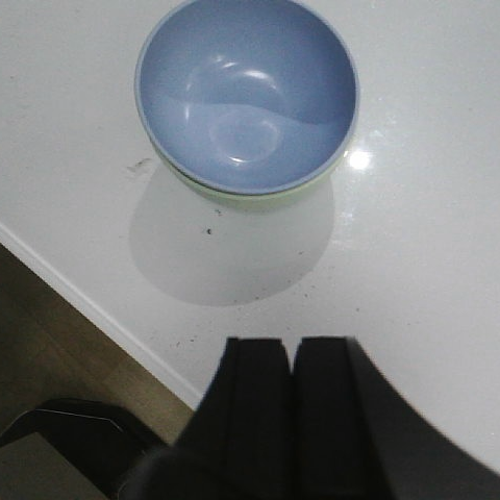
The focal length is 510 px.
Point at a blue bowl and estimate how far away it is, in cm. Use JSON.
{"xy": [247, 82], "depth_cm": 36.5}
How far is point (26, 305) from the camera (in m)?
1.07
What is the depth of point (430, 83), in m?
0.41
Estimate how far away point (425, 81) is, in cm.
40.6
